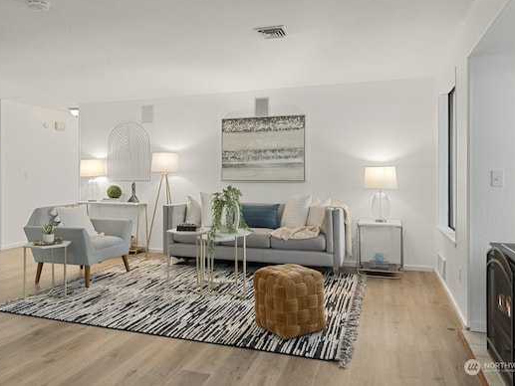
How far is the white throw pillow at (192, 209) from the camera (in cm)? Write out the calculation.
Edge pixels: (190, 196), (187, 223)
Real span: about 37.8 cm
Span in the image = sqrt((190 - 187)^2 + (223 - 196)^2) = 27 px
Focal length: about 450 px
Distance = focal length * real span / span in the image = 450 * 37.8 / 27 = 630.0 cm
